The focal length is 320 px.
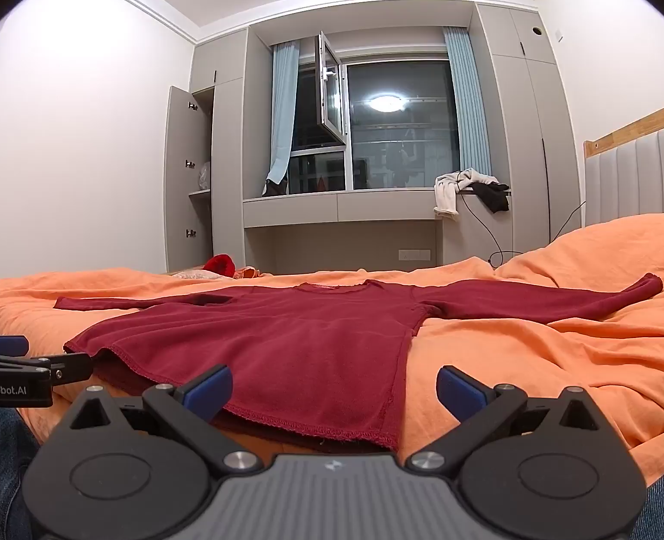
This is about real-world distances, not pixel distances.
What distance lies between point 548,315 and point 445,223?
5.247ft

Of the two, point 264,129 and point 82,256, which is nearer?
point 82,256

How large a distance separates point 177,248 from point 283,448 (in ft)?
7.729

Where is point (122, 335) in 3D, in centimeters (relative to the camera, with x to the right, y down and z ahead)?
(-22.2, 6.5, 28.1)

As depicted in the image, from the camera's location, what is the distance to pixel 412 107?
2.630m

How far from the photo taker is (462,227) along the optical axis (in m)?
1.846

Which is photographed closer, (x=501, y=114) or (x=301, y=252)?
(x=501, y=114)

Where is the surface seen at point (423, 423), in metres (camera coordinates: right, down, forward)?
(0.061, 0.101, 0.188)

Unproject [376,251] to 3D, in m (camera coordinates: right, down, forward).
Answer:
(0.352, -0.151, 2.533)

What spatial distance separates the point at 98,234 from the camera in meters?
1.554

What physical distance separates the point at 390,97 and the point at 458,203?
57.86 inches

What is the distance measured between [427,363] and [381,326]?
8.4 cm

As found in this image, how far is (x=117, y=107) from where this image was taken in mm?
1558

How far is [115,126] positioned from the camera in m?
1.575

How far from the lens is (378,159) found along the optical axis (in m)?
2.736

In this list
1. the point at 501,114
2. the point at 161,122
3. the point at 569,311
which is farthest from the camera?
the point at 161,122

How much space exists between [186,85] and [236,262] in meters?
1.604

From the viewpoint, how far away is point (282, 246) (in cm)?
270.7

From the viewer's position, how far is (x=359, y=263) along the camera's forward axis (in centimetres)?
257.4

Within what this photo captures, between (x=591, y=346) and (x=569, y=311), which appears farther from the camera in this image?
(x=569, y=311)

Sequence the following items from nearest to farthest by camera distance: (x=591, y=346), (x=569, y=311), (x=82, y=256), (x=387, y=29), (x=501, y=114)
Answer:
1. (x=591, y=346)
2. (x=569, y=311)
3. (x=82, y=256)
4. (x=501, y=114)
5. (x=387, y=29)

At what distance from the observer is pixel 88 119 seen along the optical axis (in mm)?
1361

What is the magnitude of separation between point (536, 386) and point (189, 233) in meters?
2.532
